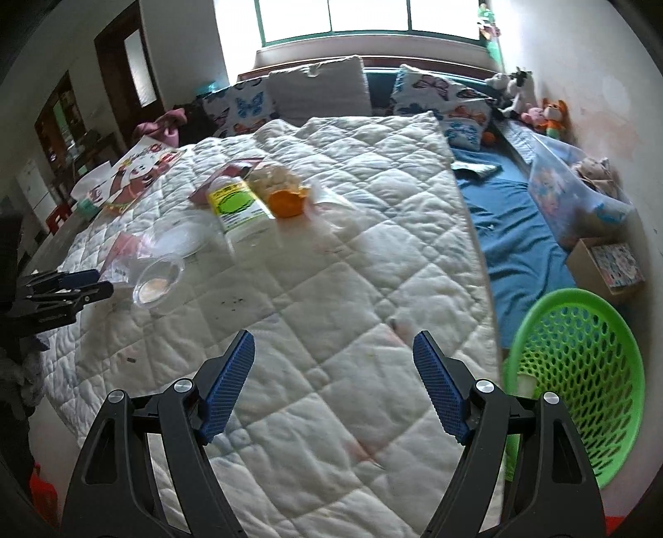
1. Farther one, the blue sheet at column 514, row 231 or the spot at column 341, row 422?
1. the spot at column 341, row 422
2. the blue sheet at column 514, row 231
2
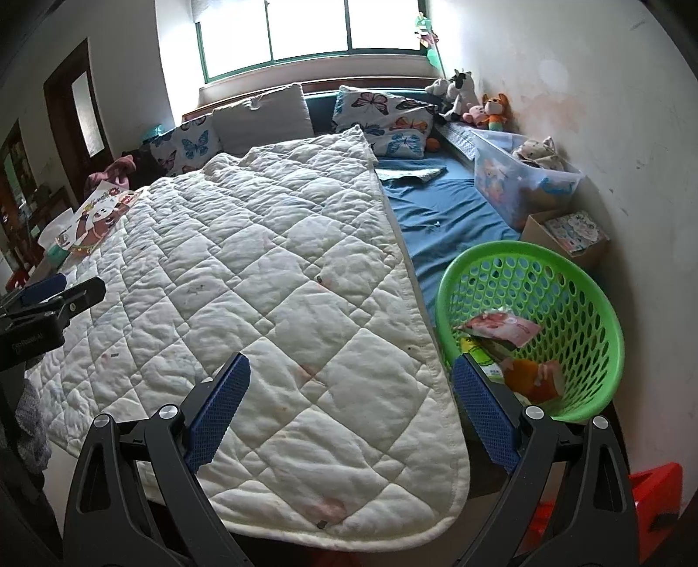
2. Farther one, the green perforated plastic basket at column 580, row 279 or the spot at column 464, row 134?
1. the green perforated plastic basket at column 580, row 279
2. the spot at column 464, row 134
2
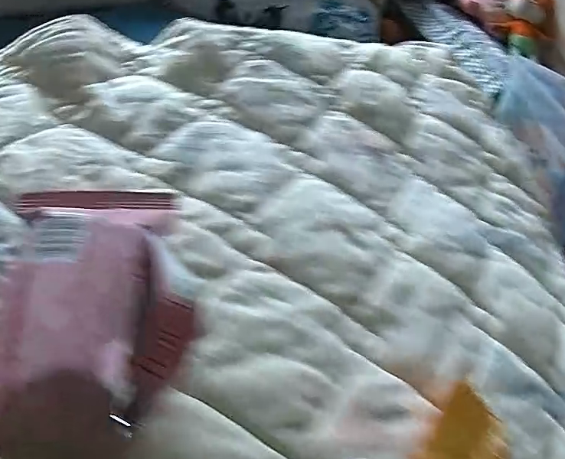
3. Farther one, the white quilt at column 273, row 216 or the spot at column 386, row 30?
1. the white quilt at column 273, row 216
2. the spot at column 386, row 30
2
